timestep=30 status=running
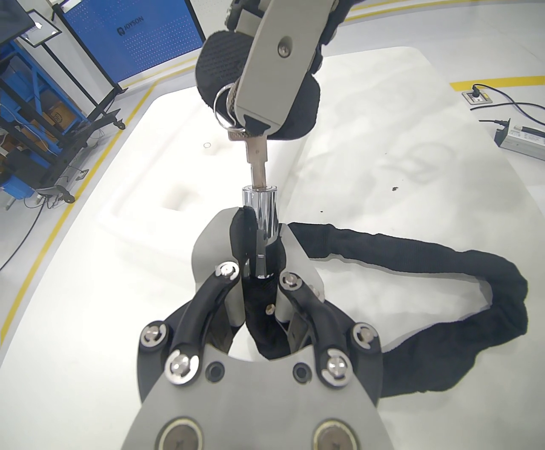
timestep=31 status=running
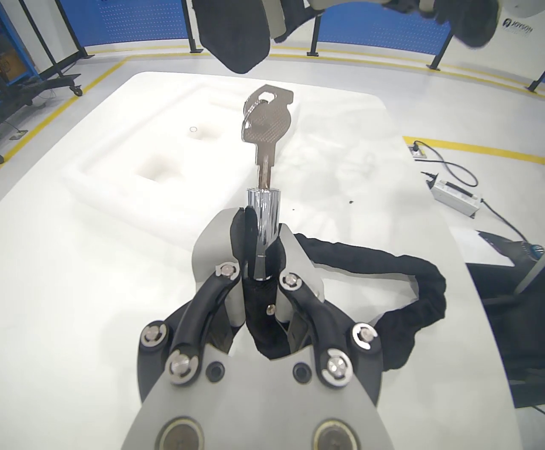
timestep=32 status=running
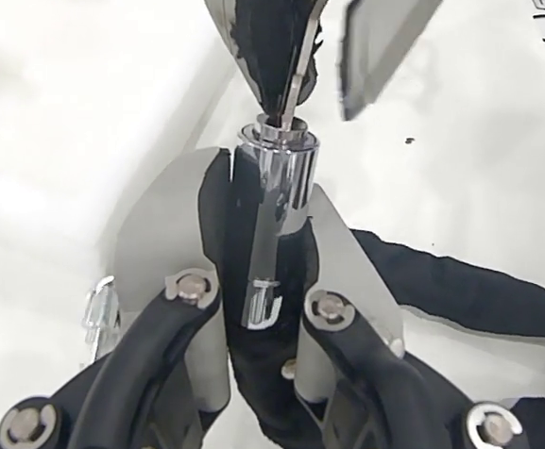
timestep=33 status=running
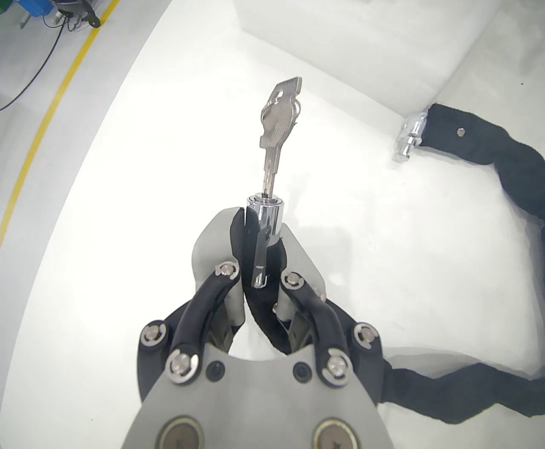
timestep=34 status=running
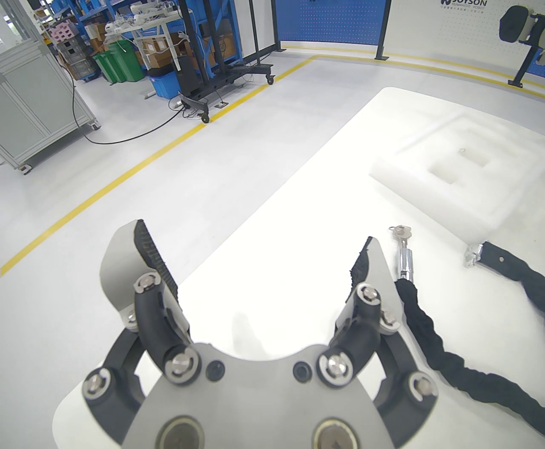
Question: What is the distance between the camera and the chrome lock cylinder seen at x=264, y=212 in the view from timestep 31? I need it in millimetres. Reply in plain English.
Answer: From the lens, the chrome lock cylinder seen at x=264, y=212 in the view from timestep 31 is about 113 mm away.

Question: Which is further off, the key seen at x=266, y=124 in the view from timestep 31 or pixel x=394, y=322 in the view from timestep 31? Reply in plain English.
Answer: Comparing the key seen at x=266, y=124 in the view from timestep 31 with pixel x=394, y=322 in the view from timestep 31, the object at greater depth is pixel x=394, y=322 in the view from timestep 31.

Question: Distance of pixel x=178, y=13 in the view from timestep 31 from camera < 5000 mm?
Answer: Yep

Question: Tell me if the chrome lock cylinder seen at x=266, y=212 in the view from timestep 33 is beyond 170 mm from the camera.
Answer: Nope

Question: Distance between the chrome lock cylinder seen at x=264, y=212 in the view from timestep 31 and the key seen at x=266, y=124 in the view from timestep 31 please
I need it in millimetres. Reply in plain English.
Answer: From the chrome lock cylinder seen at x=264, y=212 in the view from timestep 31 to the key seen at x=266, y=124 in the view from timestep 31 it is 45 mm.

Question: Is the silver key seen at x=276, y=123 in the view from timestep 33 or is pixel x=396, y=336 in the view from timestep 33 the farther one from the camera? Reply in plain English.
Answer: Checking the silver key seen at x=276, y=123 in the view from timestep 33 against pixel x=396, y=336 in the view from timestep 33, the farther from the camera turns out to be pixel x=396, y=336 in the view from timestep 33.

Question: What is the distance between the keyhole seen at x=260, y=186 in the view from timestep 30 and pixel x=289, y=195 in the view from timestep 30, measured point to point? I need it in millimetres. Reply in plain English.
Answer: The distance of the keyhole seen at x=260, y=186 in the view from timestep 30 from pixel x=289, y=195 in the view from timestep 30 is about 135 mm.

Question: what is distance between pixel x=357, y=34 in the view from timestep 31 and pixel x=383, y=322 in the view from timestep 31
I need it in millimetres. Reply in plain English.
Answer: A straight line from pixel x=357, y=34 in the view from timestep 31 to pixel x=383, y=322 in the view from timestep 31 would be 3063 mm long.

